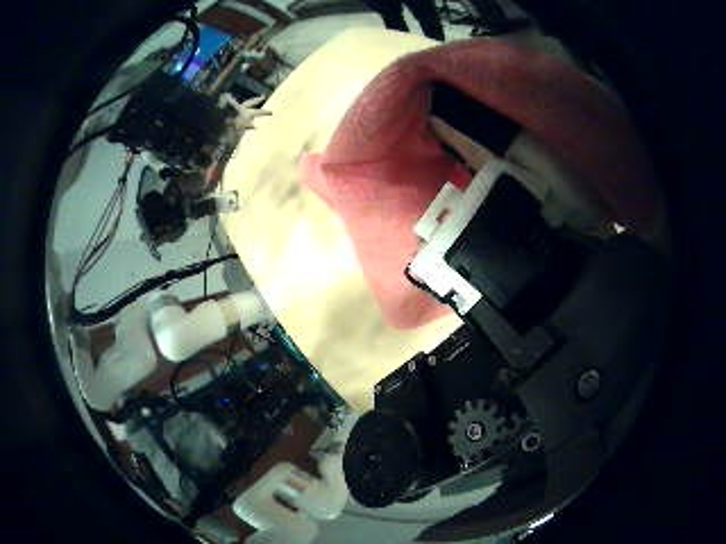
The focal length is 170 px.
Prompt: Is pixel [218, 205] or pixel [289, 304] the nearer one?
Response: pixel [218, 205]

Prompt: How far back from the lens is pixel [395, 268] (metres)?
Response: 0.237

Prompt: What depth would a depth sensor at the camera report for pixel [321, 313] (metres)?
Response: 0.338

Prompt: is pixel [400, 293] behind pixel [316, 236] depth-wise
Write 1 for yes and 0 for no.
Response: 0

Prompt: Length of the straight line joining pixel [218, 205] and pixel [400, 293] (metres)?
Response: 0.282

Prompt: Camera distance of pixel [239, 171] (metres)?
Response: 0.395

